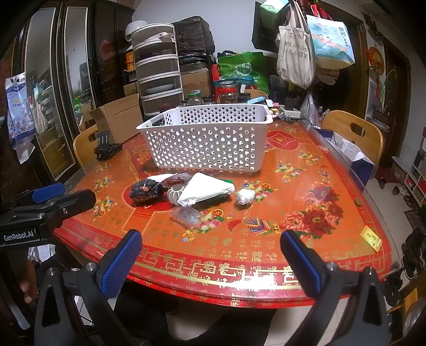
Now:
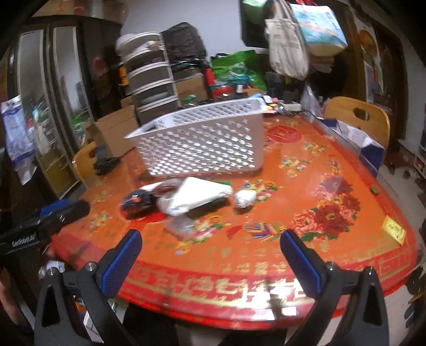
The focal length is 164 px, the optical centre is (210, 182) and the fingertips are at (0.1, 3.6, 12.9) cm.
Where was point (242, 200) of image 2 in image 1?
[243, 198]
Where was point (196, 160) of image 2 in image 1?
[202, 157]
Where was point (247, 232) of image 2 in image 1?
[245, 226]
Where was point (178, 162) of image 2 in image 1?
[184, 156]
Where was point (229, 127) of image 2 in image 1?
[237, 131]
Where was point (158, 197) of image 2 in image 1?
[167, 189]
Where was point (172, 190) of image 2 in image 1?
[180, 183]
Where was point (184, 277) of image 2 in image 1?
[190, 261]
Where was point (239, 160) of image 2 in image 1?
[241, 162]
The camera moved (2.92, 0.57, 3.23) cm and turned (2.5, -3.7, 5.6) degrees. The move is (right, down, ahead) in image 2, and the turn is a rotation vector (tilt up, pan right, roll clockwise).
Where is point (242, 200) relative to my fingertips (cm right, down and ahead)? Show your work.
In image 1: (243, 198)
Lens distortion: small
Corrected for the turn = (243, 198) rotated by (-2.5, 3.7, -5.6) degrees = (256, 202)
Parallax in x = 256 - 242 = 14 px
Pixels from centre = 256 - 210 = 46 px
Depth = (focal length * move right - pixels from centre * move ahead) / parallax = (164 * 2.92 - 46 * 3.23) / 14 = (478.88 - 148.58) / 14 = 330.3 / 14 = 23.6 cm
Right of the camera = (x - centre x) * depth / focal length = (242 - 210) * 23.6 / 164 = 4.6 cm
Down from the camera = (y - centre y) * depth / focal length = (200 - 182) * 23.6 / 164 = 2.6 cm
From the fingertips = (right, down, depth) - fingertips = (4.6, 2.6, 23.6) - (0.1, 3.6, 12.9) = (4.5, -1.0, 10.7) cm
Would closing now pinch that exact spot? no
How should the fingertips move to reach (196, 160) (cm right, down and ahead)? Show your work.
In image 1: (202, 157)
Lens distortion: small
Corrected for the turn = (202, 157) rotated by (-2.5, 3.7, -5.6) degrees = (211, 165)
Parallax in x = 211 - 196 = 15 px
Pixels from centre = 211 - 210 = 1 px
Depth = (focal length * move right - pixels from centre * move ahead) / parallax = (164 * 2.92 - 1 * 3.23) / 15 = (478.88 - 3.23) / 15 = 475.65 / 15 = 31.7 cm
Right of the camera = (x - centre x) * depth / focal length = (196 - 210) * 31.7 / 164 = -2.7 cm
Down from the camera = (y - centre y) * depth / focal length = (160 - 182) * 31.7 / 164 = -4.3 cm
From the fingertips = (right, down, depth) - fingertips = (-2.7, -4.3, 31.7) - (0.1, 3.6, 12.9) = (-2.8, -7.9, 18.8) cm
Would closing now pinch that exact spot? no
